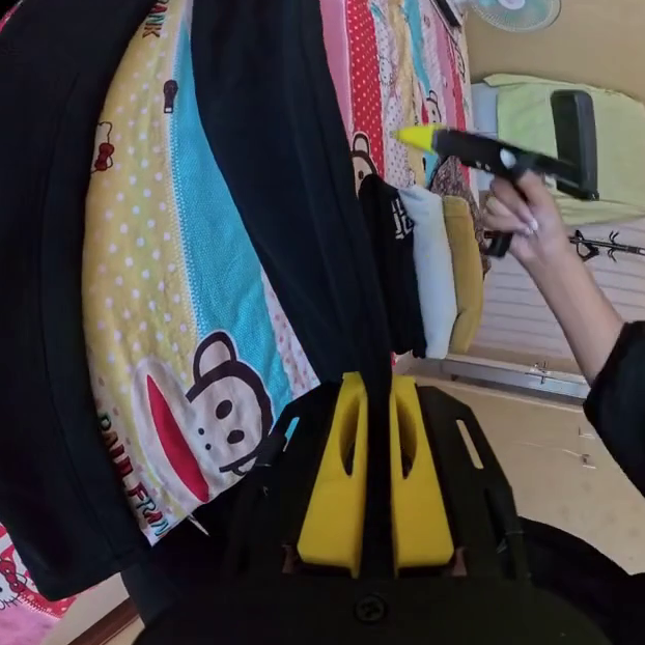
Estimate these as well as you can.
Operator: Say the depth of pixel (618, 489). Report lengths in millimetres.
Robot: That's 532 millimetres.
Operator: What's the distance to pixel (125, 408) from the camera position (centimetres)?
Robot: About 20.0 centimetres.
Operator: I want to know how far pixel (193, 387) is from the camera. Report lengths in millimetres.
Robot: Approximately 249 millimetres.
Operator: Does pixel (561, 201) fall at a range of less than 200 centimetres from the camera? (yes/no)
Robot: yes
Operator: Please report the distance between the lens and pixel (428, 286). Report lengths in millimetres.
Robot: 443 millimetres, roughly.
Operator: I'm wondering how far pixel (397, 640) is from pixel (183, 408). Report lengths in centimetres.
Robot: roughly 25.0 centimetres
